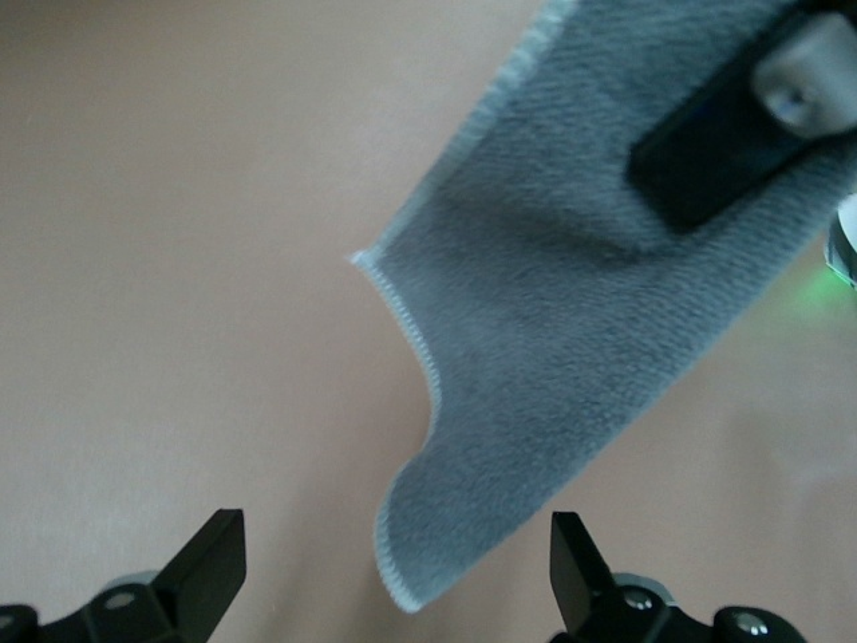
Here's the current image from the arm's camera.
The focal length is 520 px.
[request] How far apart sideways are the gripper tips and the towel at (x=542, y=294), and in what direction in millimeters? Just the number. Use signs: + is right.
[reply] 41
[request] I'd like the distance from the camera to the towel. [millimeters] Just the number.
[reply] 145
